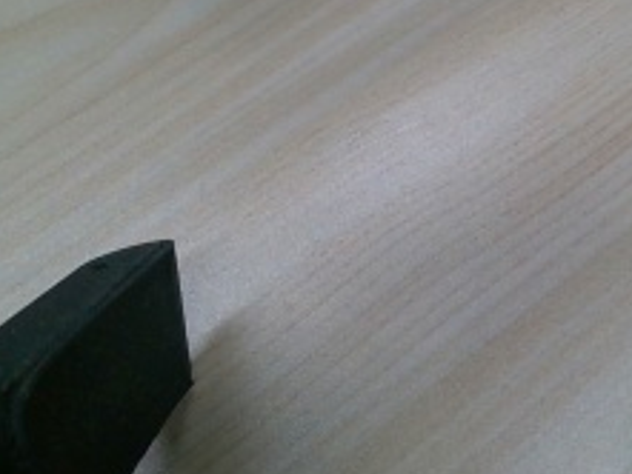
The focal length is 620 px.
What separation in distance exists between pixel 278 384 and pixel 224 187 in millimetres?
53

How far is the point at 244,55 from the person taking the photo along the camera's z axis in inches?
7.08

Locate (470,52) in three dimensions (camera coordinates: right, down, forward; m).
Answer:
(0.043, -0.052, 0.169)

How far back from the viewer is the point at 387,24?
0.584ft

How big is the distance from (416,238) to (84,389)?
0.09 m

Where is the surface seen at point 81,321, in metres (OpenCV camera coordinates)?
(-0.028, 0.010, 0.079)

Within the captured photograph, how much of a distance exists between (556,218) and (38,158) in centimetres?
13.3

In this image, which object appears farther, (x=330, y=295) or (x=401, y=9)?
(x=401, y=9)

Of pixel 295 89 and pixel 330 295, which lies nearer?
pixel 330 295

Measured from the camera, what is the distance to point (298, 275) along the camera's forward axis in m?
0.15

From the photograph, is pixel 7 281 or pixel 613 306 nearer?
pixel 613 306

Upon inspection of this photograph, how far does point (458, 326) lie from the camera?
0.445 ft

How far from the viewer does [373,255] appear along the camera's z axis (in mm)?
146

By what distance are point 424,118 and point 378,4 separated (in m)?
0.04

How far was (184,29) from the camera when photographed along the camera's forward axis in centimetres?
18.8

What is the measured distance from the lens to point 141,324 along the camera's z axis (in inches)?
3.63

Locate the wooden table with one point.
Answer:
[453,109]

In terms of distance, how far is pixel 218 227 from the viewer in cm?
15.6
